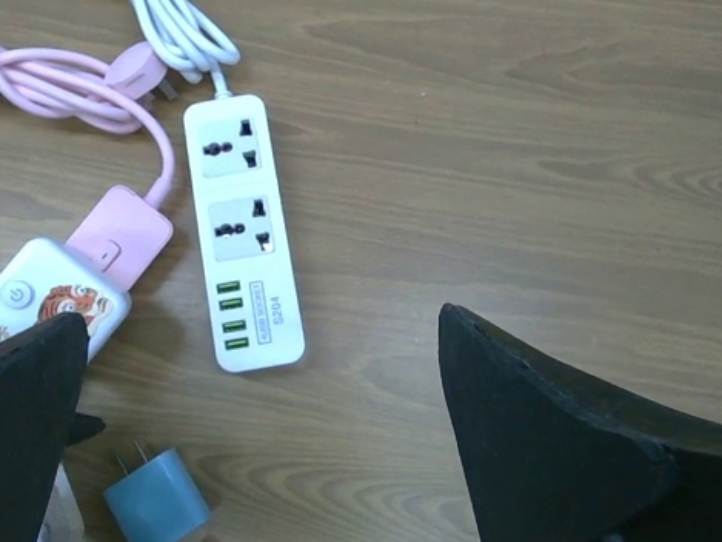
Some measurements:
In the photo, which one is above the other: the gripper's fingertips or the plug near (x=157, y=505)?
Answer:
The gripper's fingertips.
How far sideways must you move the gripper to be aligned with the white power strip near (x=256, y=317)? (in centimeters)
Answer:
Left 0.8 cm.
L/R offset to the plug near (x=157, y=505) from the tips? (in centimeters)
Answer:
Left 5.8 cm.
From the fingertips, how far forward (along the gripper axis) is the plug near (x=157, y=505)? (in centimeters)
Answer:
~1.6 cm.
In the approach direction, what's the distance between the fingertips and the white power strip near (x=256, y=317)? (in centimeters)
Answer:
~10.0 cm.
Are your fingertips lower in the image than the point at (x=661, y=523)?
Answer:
No.
